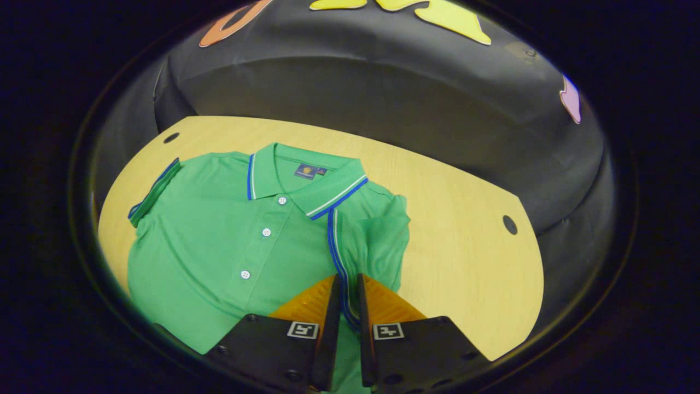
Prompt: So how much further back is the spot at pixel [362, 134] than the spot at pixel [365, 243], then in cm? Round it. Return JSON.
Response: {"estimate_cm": 17}

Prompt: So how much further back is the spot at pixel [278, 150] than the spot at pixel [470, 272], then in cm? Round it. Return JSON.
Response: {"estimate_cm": 8}

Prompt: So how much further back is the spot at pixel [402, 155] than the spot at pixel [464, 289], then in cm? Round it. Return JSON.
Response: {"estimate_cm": 18}

